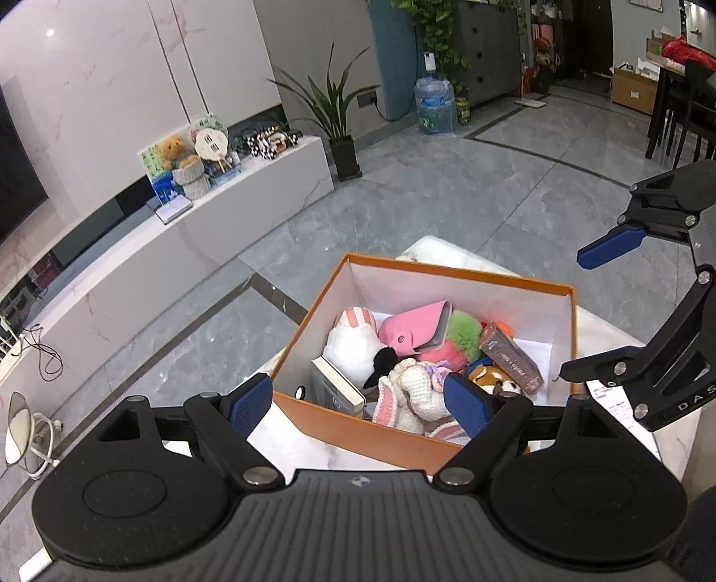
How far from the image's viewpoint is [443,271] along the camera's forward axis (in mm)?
384

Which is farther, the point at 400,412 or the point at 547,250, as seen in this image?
the point at 547,250

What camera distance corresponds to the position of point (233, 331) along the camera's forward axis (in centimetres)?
109.6

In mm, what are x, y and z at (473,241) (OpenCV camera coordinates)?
(424, -219, 1182)

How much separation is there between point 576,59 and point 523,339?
5.690 meters

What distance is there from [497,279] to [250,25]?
5.347 feet

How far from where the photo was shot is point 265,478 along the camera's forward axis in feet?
0.187

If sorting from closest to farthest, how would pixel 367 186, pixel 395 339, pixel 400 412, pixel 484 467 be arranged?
pixel 484 467 → pixel 400 412 → pixel 395 339 → pixel 367 186

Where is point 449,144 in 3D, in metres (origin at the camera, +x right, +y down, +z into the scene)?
(0.550, -0.956, 1.842)

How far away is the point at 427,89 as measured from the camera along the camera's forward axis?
69.26 inches

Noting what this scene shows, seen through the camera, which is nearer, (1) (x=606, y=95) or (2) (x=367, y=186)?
(2) (x=367, y=186)

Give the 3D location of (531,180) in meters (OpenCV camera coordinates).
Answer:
(0.853, -0.597, 1.428)

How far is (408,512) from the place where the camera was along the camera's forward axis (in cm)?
4.8

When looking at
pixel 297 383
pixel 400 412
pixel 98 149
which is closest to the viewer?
pixel 400 412

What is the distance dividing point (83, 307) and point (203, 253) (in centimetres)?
57.4

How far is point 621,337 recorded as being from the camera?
37.1cm

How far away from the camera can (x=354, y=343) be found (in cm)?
37.1

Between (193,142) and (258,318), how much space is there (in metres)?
0.837

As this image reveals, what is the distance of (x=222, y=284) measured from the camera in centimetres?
129.4

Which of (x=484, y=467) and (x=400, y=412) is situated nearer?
(x=484, y=467)

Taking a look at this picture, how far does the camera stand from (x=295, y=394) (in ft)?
1.175

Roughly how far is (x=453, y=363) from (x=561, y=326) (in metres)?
0.143

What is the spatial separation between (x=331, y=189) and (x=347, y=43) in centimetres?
93.0
